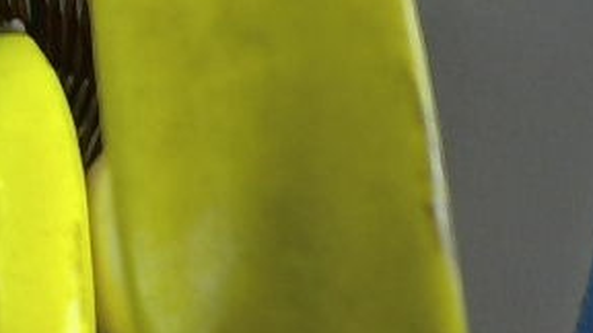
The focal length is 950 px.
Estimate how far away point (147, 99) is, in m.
0.105
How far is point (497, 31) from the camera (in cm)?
33.9
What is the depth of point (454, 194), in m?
0.334
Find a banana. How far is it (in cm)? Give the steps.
Pixel: (272, 136)
Endpoints: (100, 86), (420, 38)
Apparent size = sqrt((420 - 100)^2 + (86 - 38)^2) = 324 px
Physical size ≈ 3.7 cm
Depth = focal length * physical size / apparent size = 950 * 3.7 / 324 = 10.8 cm
